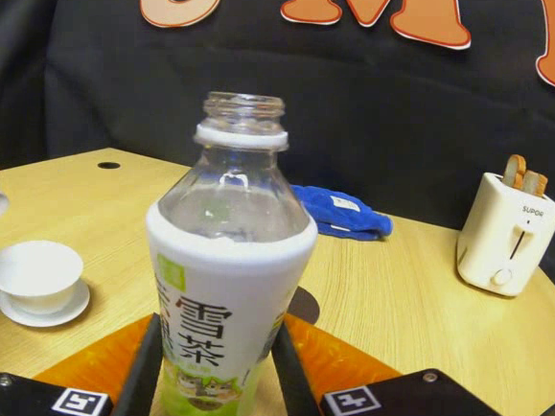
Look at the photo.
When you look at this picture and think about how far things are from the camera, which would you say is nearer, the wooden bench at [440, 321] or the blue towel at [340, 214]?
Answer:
The wooden bench
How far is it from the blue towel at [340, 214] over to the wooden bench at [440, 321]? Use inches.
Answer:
9.0 inches
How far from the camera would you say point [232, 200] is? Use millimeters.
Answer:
83 millimeters
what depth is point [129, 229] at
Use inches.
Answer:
13.2 inches
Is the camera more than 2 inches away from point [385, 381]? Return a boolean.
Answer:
True
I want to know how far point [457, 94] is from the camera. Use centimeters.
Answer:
38.2 centimeters
